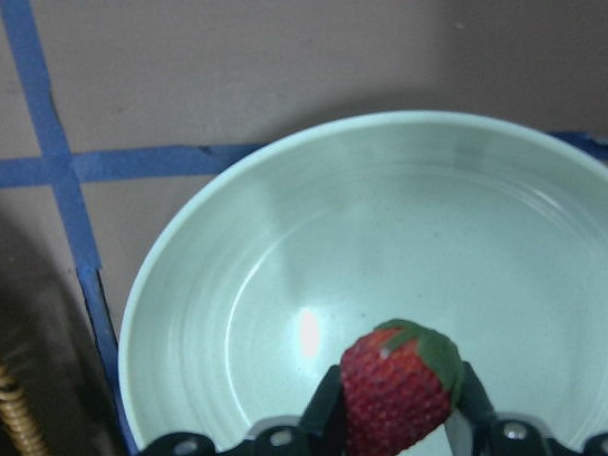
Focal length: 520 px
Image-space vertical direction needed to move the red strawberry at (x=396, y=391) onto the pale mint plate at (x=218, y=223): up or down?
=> Up.
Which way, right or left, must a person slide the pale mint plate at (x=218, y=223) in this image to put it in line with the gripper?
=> Right.
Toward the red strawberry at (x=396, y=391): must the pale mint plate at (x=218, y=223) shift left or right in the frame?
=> Right.
